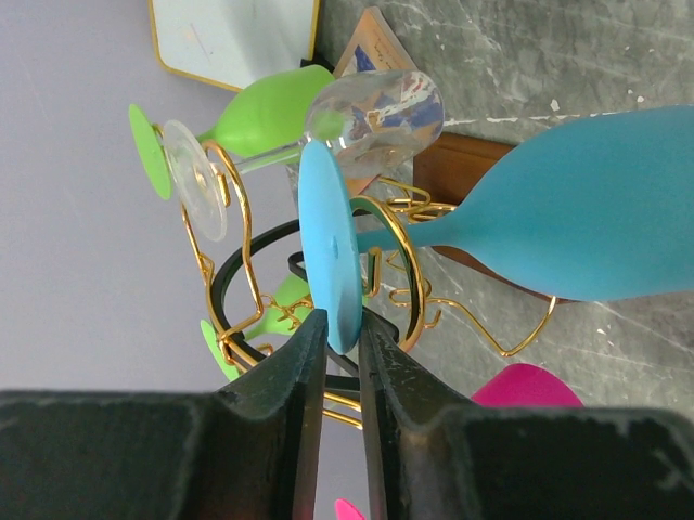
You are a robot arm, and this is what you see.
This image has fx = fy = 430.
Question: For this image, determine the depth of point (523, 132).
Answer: 36.7 cm.

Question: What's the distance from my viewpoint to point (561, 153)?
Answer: 14.7 cm.

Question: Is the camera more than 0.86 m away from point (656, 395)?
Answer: No.

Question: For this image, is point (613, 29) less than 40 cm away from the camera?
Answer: Yes.

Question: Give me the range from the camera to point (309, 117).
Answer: 27.4 cm.

